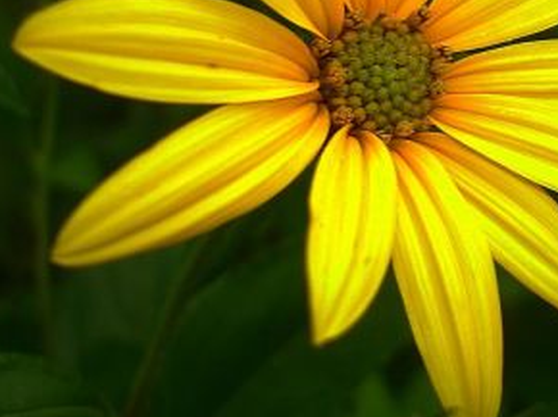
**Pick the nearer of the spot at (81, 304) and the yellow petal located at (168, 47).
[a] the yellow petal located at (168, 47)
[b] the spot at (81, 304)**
[a] the yellow petal located at (168, 47)

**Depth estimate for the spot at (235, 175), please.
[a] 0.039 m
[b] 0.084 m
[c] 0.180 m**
[c] 0.180 m

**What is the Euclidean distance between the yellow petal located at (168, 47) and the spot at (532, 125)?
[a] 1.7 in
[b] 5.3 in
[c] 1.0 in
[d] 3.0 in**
[a] 1.7 in

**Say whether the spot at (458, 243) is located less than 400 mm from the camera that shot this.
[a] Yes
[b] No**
[a] Yes

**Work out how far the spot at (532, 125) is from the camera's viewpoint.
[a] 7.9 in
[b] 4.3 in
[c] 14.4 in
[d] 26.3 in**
[a] 7.9 in

